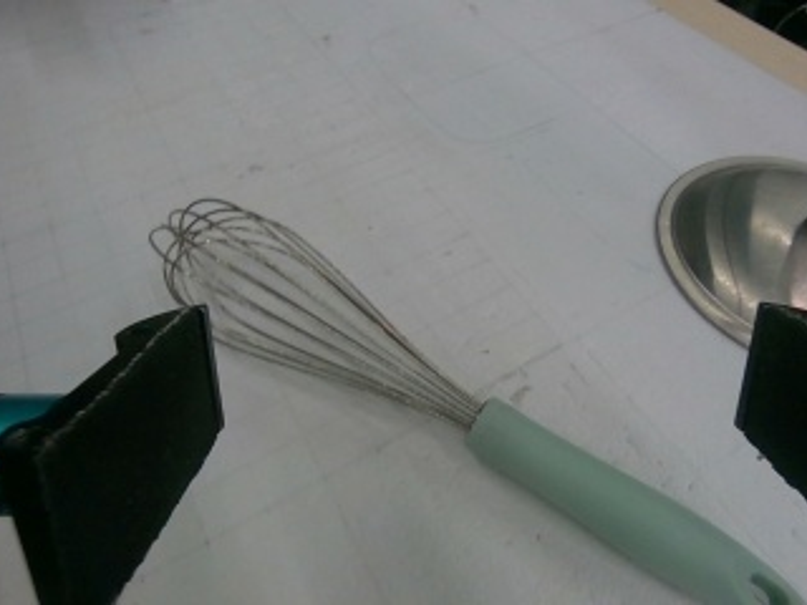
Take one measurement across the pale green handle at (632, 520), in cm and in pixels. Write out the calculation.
Actual size ≈ 2.4 cm
Opposite edges: (616, 548), (651, 490)
Apparent size = √((651 − 616)² + (548 − 490)²) = 68 px
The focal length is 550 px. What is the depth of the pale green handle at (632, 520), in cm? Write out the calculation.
Distance from the camera = focal length × actual size ÷ apparent size = 550 × 2.4 ÷ 68 = 19.4 cm
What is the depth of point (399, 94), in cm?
36.2
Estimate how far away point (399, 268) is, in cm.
27.6
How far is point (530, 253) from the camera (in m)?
0.281
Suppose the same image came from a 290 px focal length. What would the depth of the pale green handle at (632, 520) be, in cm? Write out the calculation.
Distance from the camera = focal length × actual size ÷ apparent size = 290 × 2.4 ÷ 68 = 10.2 cm
